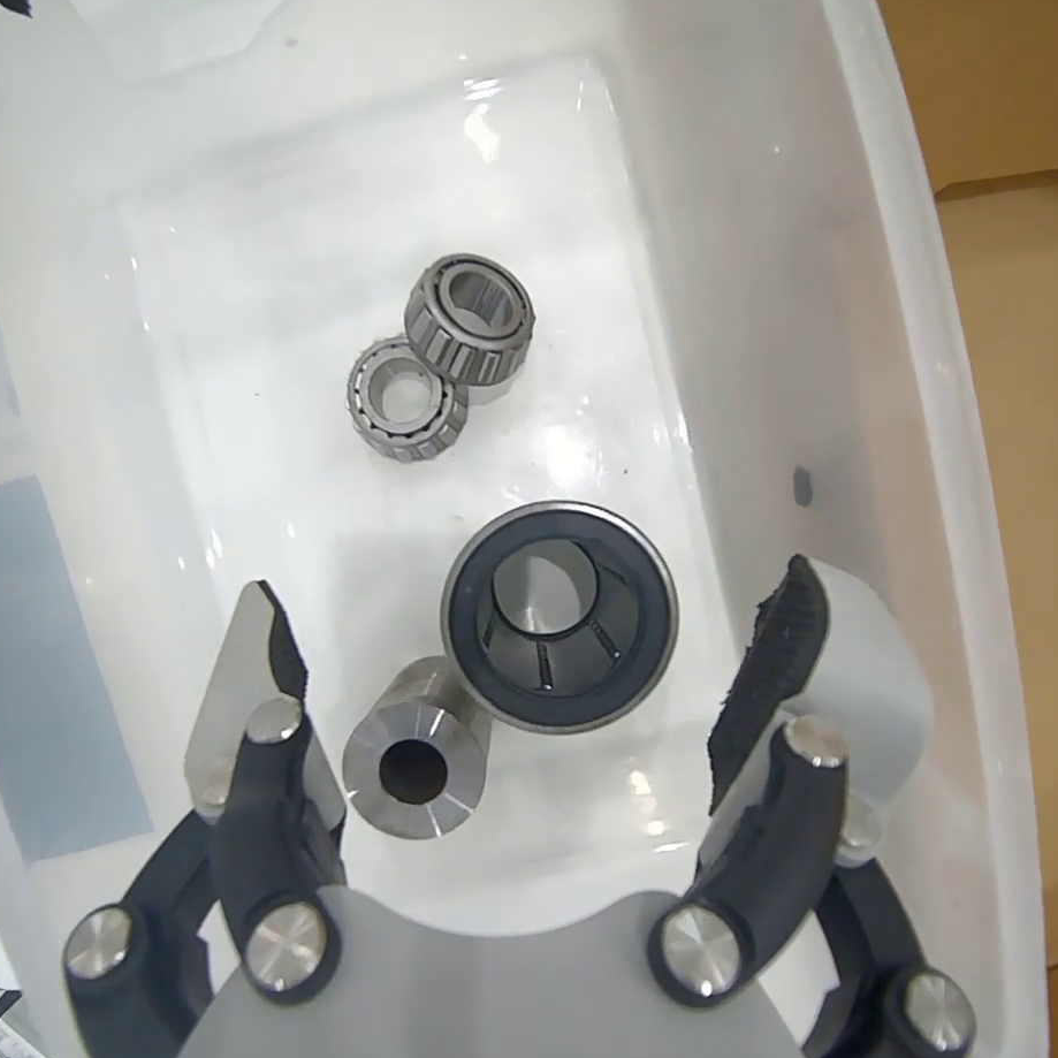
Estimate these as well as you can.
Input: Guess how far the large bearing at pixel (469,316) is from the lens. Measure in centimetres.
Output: 15.2 centimetres
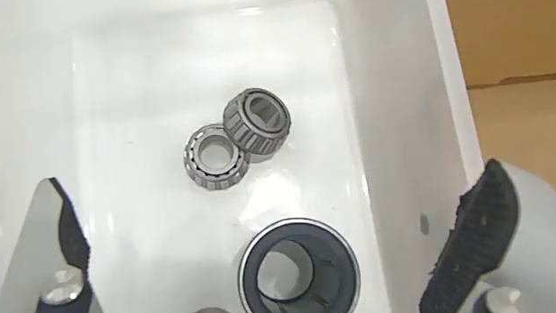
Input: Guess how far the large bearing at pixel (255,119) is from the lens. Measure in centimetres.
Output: 22.9 centimetres
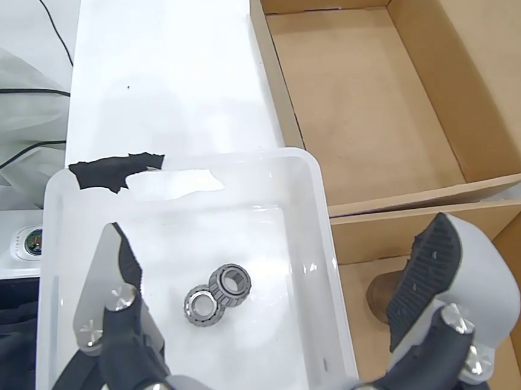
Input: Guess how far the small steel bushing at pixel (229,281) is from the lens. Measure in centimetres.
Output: 26.2 centimetres
